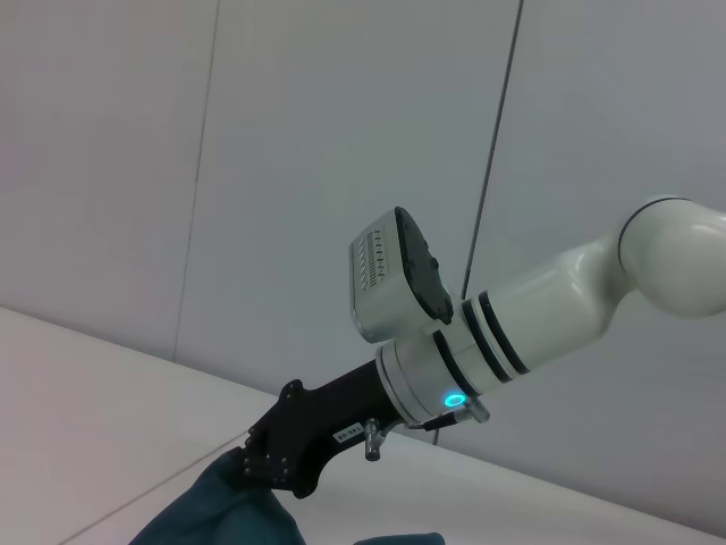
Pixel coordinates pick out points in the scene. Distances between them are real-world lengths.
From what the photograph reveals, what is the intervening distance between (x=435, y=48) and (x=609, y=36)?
0.630 ft

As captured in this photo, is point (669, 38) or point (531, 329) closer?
point (531, 329)

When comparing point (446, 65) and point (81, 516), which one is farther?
point (446, 65)

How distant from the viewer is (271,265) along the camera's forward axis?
922 mm

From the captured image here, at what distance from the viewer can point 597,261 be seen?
429 millimetres

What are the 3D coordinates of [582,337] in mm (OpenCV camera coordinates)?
(139, 37, 427)

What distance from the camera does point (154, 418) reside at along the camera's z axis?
0.78m

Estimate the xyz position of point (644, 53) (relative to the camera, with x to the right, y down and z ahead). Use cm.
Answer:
(30.8, -23.8, 74.2)

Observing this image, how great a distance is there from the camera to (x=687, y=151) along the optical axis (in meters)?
0.74

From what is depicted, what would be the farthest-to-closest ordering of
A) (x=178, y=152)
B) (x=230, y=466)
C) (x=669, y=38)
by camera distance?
(x=178, y=152) > (x=669, y=38) > (x=230, y=466)

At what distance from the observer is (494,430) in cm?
84.0

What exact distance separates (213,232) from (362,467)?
388mm

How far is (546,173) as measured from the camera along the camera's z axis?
790 millimetres

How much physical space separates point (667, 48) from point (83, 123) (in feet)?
2.50

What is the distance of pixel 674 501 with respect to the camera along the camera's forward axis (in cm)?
77.7

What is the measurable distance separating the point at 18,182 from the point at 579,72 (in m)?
0.80

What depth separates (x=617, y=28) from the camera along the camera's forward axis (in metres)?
0.75

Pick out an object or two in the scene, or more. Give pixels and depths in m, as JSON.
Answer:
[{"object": "teal fabric", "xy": [216, 513], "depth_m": 0.475}]
